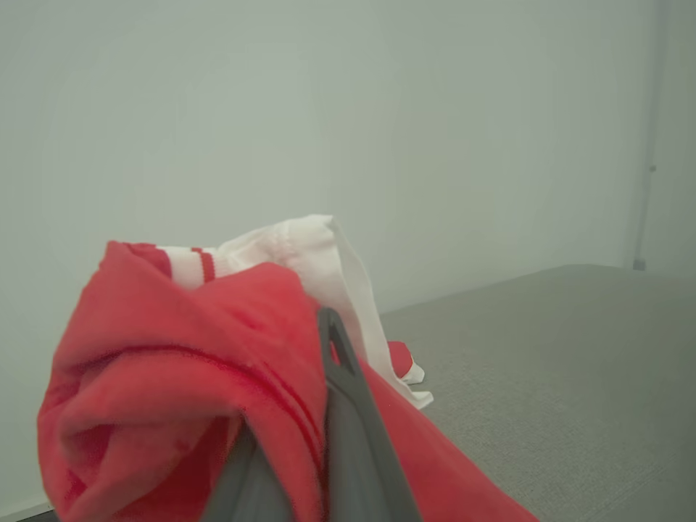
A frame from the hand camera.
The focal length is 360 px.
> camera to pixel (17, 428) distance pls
It's about 60.0 centimetres away.
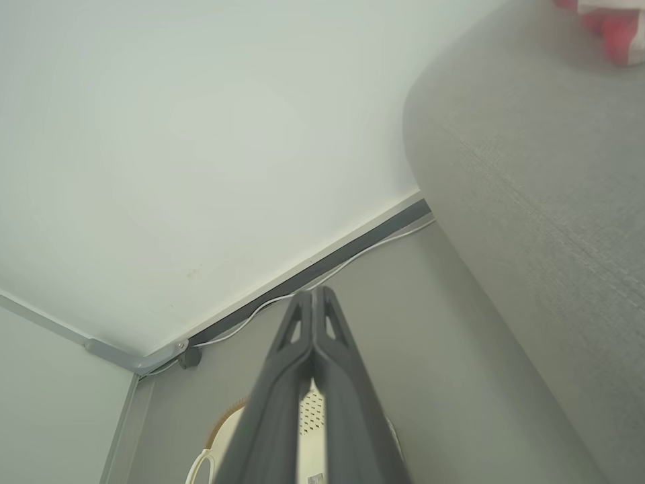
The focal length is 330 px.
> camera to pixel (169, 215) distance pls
It's about 68.6 centimetres away.
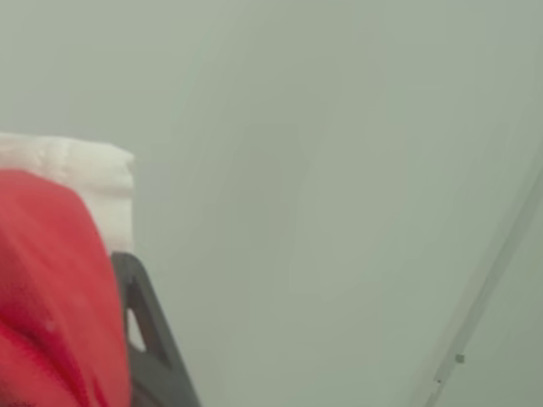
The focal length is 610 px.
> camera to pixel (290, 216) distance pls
It's about 73.4 centimetres away.
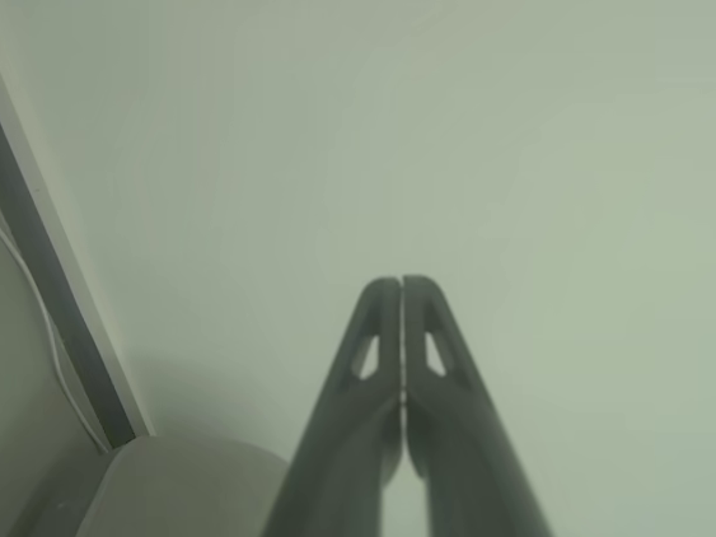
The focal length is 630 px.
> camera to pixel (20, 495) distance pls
It's about 77.4 centimetres away.
